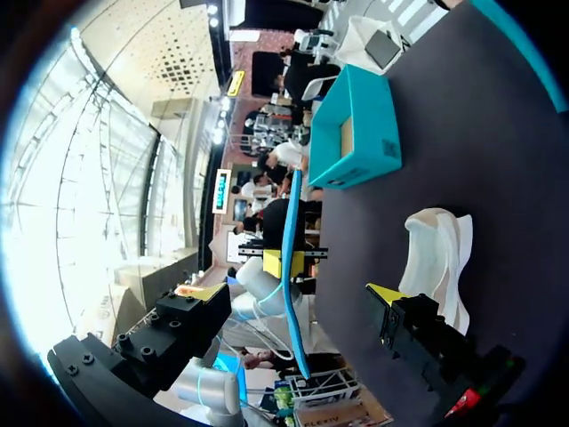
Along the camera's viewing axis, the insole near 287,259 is 16.9 cm out.
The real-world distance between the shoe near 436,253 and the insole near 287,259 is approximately 22.7 cm.
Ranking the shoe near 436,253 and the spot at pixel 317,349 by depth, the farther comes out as the spot at pixel 317,349.
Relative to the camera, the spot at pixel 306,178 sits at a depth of 231.5 cm.
